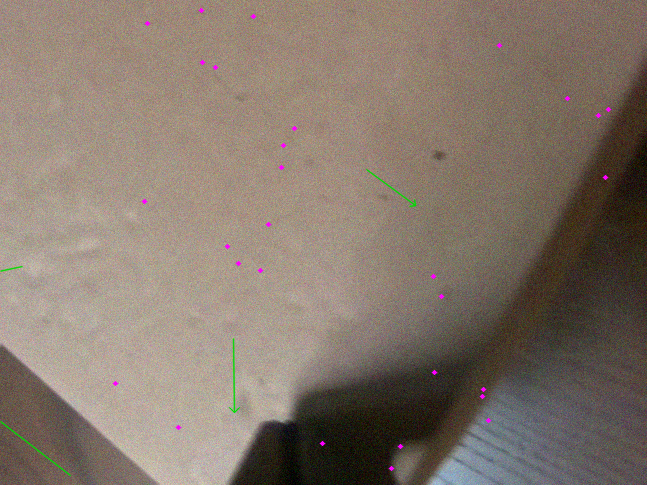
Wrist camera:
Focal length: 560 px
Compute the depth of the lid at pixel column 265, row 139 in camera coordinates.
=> It's about 0.099 m away.
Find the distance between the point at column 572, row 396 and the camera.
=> Close to 0.173 m.
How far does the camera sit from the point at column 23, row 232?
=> Around 0.123 m.
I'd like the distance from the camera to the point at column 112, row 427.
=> Close to 0.109 m.
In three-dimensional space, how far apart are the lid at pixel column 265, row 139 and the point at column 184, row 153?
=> roughly 0.018 m
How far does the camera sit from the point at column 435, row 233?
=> Close to 0.086 m.
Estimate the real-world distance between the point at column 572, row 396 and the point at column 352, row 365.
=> I'd say 0.112 m.
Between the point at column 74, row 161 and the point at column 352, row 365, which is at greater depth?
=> It's the point at column 74, row 161.
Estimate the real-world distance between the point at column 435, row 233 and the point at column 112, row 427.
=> My estimate is 0.074 m.
